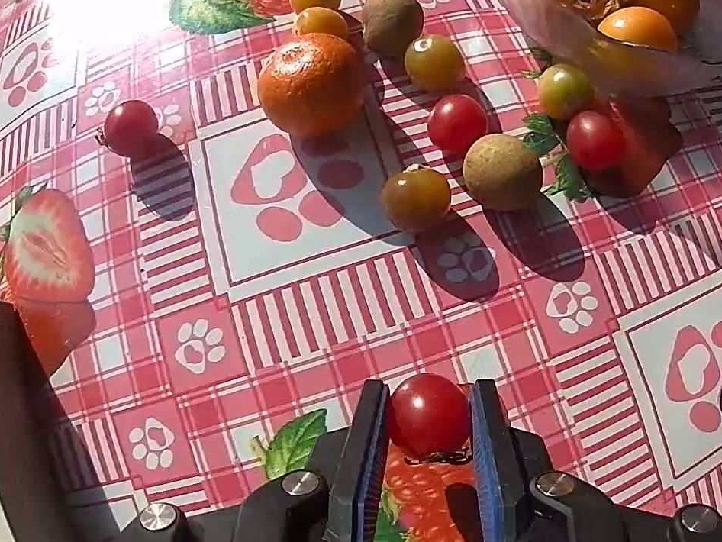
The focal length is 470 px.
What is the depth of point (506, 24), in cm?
19.3
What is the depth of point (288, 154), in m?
0.168
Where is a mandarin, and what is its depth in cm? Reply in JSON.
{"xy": [312, 83], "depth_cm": 14.1}
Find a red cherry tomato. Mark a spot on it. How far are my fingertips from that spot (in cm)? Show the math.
Where the fingertips would meet: at (429, 395), depth ~ 13.1 cm
Red cherry tomato: at (431, 421), depth ~ 11.2 cm
Ahead = object depth - fingertip depth = 11.2 - 13.1 = -1.9 cm
Right of the fingertips ~ 0.1 cm
Down from the fingertips ~ 0.2 cm
Straight-line distance = sqrt(ahead**2 + right**2 + down**2) = sqrt((-1.9)**2 + 0.1**2 + 0.2**2) = 1.9 cm
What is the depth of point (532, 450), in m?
0.094
